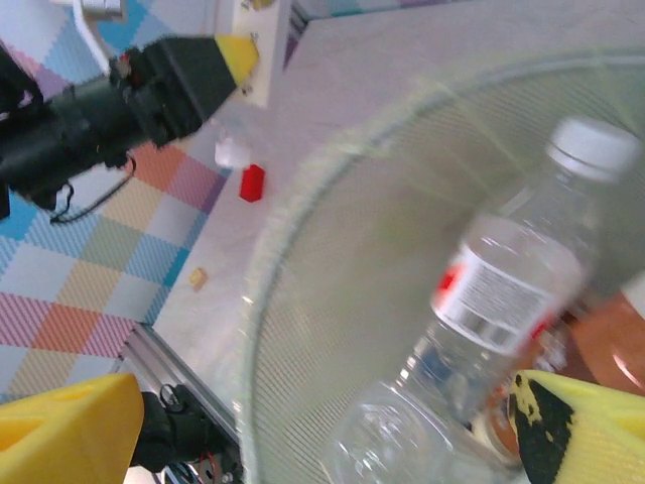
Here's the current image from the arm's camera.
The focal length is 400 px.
Is it the small red block at (251,182) or the spot at pixel (173,90) that's closer to the camera? Return JSON. Answer: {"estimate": "spot at pixel (173,90)"}
Measured from the camera, is the spot at pixel (562,316) farther than the spot at pixel (363,102)? Return JSON. Answer: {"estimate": false}
Looking at this photo, would you say the spot at pixel (295,359) is nearer to the camera than the spot at pixel (448,113)? Return JSON. Answer: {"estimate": false}
Which is closer: the spot at pixel (243,41), the spot at pixel (164,244)? Return JSON. Answer: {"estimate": "spot at pixel (243,41)"}
